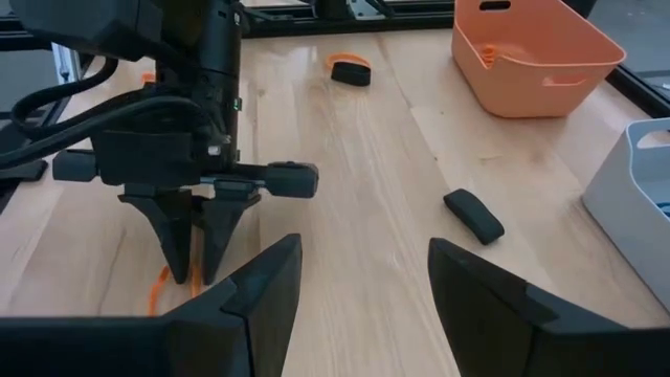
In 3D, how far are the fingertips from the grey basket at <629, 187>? Roughly 0.282 meters
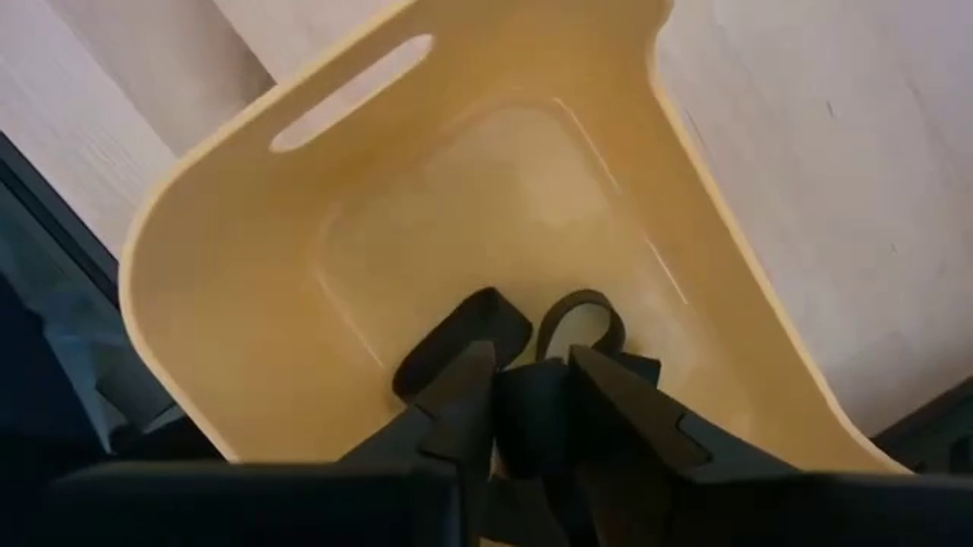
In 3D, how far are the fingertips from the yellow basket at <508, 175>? Roughly 0.093 meters
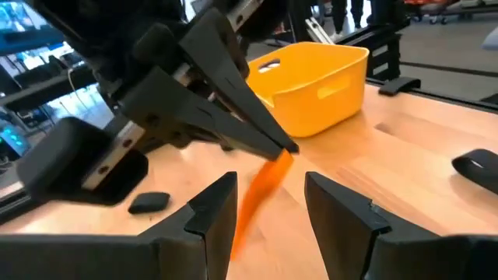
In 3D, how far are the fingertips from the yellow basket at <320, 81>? Roughly 0.220 meters
